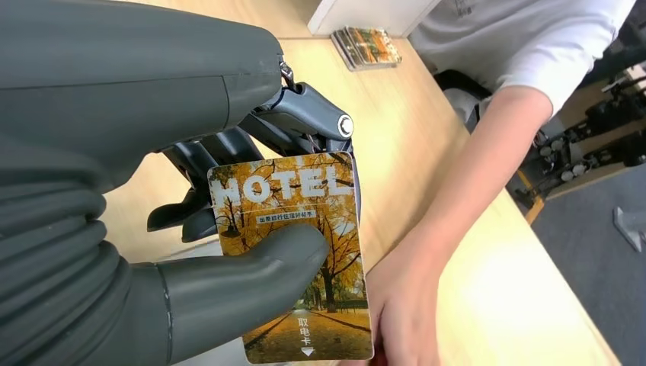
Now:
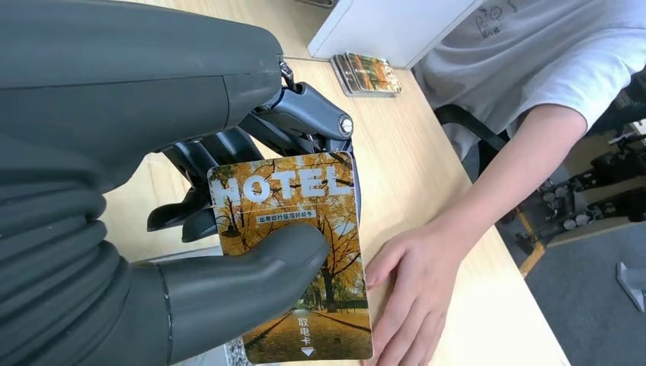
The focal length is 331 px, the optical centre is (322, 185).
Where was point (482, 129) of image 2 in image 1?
[481, 92]
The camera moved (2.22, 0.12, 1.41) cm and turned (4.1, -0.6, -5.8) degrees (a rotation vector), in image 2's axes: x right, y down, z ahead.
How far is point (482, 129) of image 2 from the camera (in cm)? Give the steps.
In image 1: (481, 92)
Lens distortion: small
With the camera's turn undone = (481, 92) rotated by (-4.1, 0.6, 5.8) degrees = (490, 133)
Disparity in x = 490 - 482 = 8 px, too small to triangulate
Depth by eye ≈ 66.7 cm
